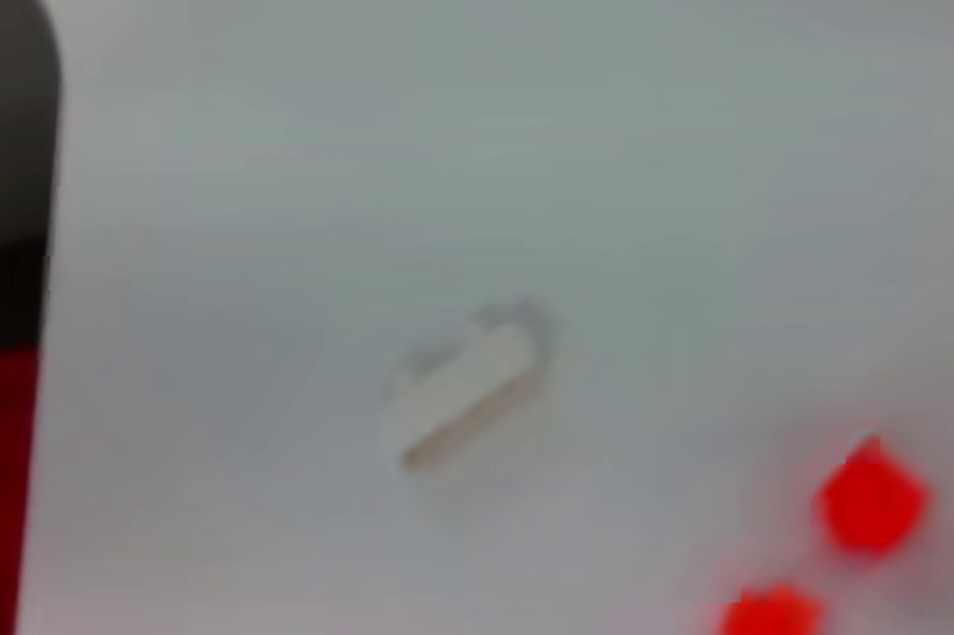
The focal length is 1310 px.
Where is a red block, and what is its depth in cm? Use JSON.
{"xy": [877, 499], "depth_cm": 24.6}
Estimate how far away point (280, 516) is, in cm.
26.1
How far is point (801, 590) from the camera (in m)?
0.249
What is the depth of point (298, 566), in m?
0.257
